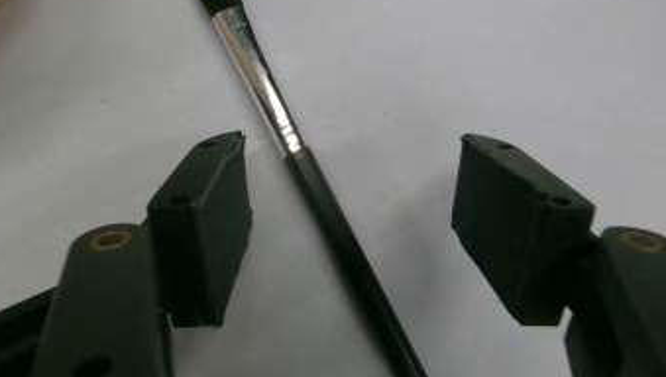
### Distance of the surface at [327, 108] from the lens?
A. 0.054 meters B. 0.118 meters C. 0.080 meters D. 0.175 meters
B

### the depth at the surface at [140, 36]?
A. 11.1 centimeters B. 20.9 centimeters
A

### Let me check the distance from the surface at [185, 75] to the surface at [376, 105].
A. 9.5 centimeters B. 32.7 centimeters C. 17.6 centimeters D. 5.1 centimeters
D

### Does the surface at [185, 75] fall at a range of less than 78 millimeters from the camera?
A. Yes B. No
B

